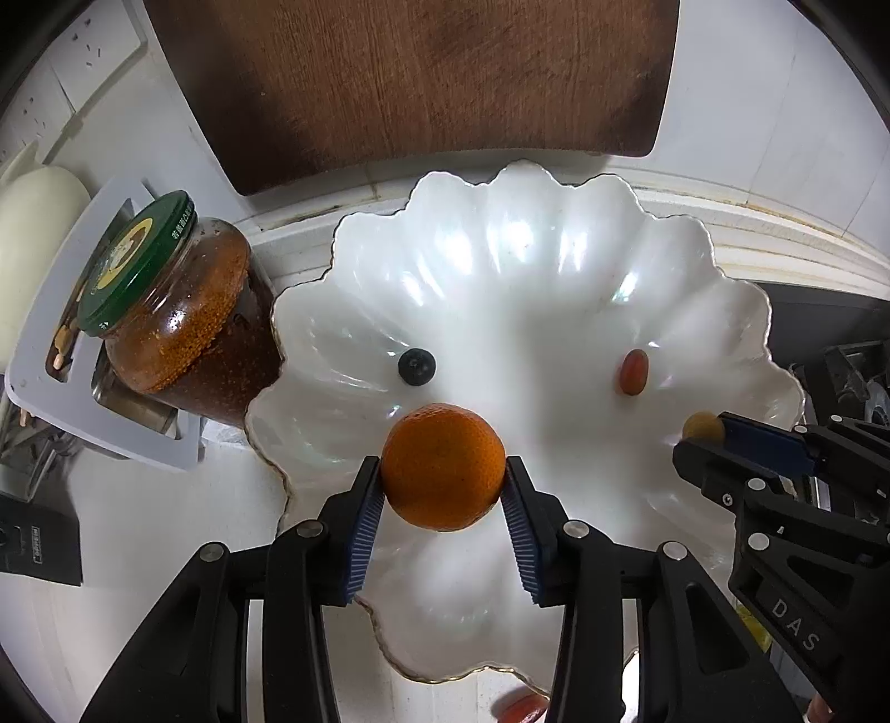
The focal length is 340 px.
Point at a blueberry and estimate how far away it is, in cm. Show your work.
Position in the image: (416, 366)
Opposite edges: (397, 367), (436, 367)
Size in the image = 436 − 397 = 39 px
Actual size ≈ 2.2 cm
Distance = focal length × actual size ÷ size in the image = 340 × 2.2 ÷ 39 = 19.2 cm
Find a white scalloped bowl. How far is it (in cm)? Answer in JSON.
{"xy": [556, 234], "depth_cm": 21.0}
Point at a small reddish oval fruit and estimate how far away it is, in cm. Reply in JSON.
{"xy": [634, 371], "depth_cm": 17.4}
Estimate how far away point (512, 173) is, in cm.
19.3
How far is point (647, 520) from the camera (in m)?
0.148
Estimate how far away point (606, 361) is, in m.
0.194
